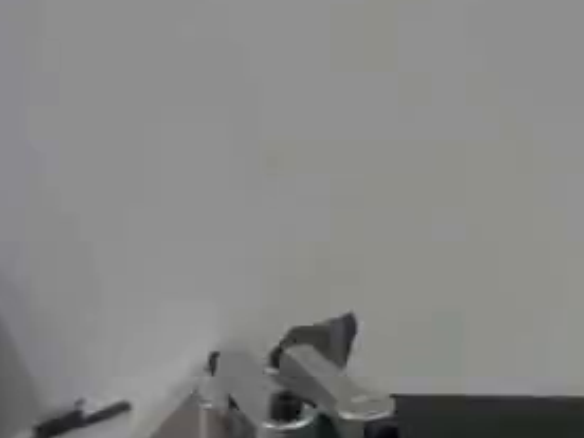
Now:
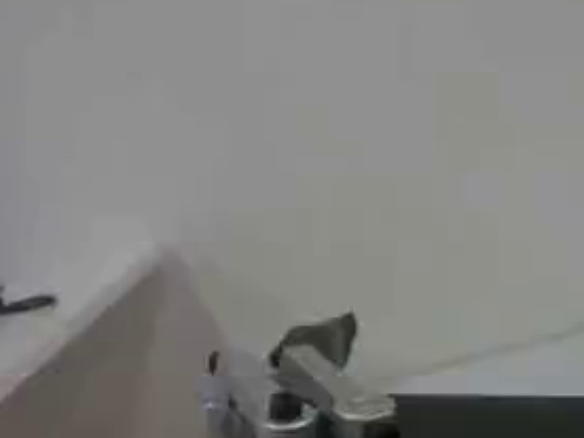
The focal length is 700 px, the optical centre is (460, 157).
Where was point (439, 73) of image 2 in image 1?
[459, 134]
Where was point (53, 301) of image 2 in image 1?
[128, 407]
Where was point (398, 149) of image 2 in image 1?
[432, 213]
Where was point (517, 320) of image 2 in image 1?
[575, 363]
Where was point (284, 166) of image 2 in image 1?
[327, 246]
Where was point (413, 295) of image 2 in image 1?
[469, 353]
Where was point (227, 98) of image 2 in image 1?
[265, 190]
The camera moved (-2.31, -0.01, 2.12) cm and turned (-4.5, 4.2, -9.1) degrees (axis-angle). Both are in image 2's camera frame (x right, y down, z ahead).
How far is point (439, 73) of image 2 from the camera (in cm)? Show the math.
Match in image 1: (459, 134)
Lens distortion: small
With the camera's turn undone = (459, 134) rotated by (4.5, -4.2, 9.1) degrees = (416, 75)
Disparity in x = 416 − 439 = -23 px
Pixels from centre = 416 − 460 = -44 px
Depth = (focal length × move right − pixels from centre × move ahead) ÷ disparity = (700 × (-2.31) − (-44) × 2.12) ÷ (-23) = (-1617 − (-93.28)) ÷ (-23) = -1523.72 ÷ (-23) = 66.2 cm
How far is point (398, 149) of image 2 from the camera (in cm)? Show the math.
Match in image 1: (432, 213)
Lens distortion: small
With the camera's turn undone = (432, 213) rotated by (4.5, -4.2, 9.1) degrees = (377, 149)
Disparity in x = 377 − 398 = -21 px
Pixels from centre = 377 − 460 = -83 px
Depth = (focal length × move right − pixels from centre × move ahead) ÷ disparity = (700 × (-2.31) − (-83) × 2.12) ÷ (-21) = (-1617 − (-175.96)) ÷ (-21) = -1441.04 ÷ (-21) = 68.6 cm
